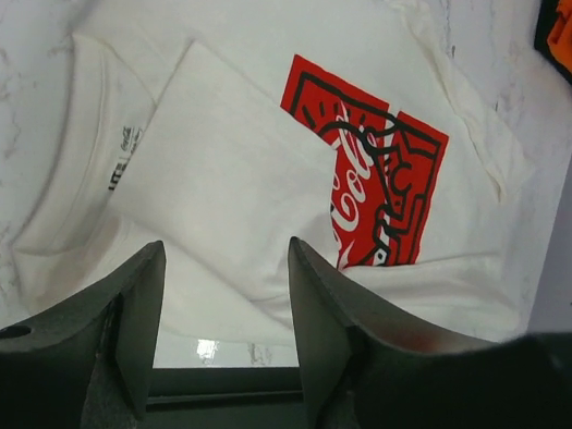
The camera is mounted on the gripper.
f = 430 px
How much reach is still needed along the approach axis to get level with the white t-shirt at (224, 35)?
22.9 centimetres
